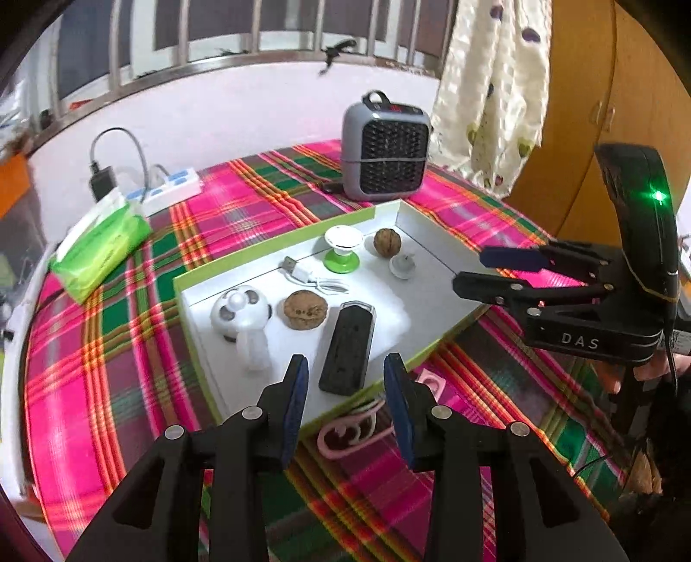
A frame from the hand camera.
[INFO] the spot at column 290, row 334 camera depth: 19.4 centimetres
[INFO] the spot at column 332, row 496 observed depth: 12.3 centimetres
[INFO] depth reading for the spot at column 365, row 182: 30.2 centimetres
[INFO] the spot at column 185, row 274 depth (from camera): 18.3 centimetres
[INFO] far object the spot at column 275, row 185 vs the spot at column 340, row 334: the spot at column 275, row 185
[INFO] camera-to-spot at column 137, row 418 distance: 13.4 centimetres
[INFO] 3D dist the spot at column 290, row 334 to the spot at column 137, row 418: 13.9 centimetres
